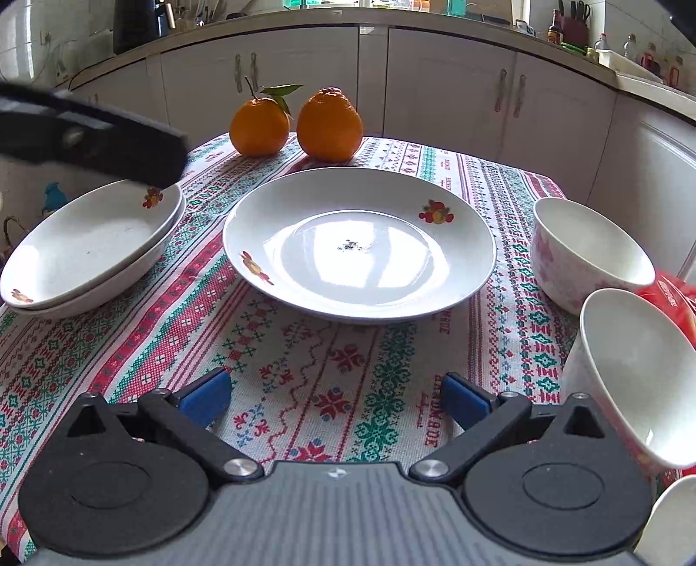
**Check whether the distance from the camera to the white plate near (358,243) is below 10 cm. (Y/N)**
N

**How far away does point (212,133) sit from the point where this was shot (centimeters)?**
From the viewpoint of this photo, point (212,133) is 104 cm away.

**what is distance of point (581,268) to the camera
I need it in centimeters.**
In camera coordinates, point (581,268) has a depth of 15 cm.

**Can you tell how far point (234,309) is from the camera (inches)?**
Relative to the camera, point (234,309) sits at a depth of 8 in.

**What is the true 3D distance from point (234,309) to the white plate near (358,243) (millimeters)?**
The estimated distance from the white plate near (358,243) to point (234,309) is 106 mm.

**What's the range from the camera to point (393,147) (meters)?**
From where the picture was taken, point (393,147) is about 0.43 m away.

